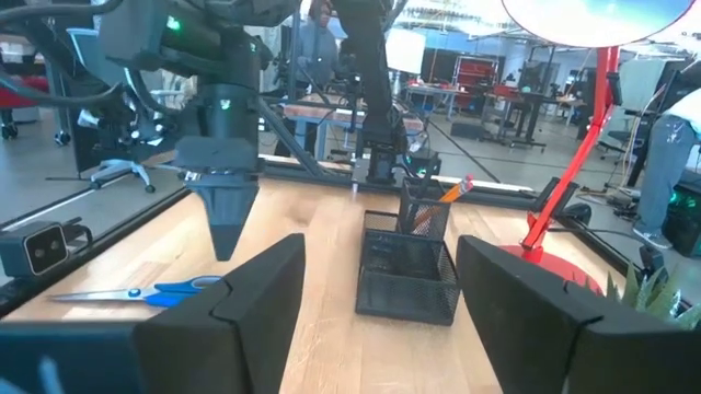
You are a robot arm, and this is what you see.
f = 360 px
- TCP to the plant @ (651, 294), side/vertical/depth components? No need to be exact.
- Right by 9 in, down by 4 in, forward by 5 in
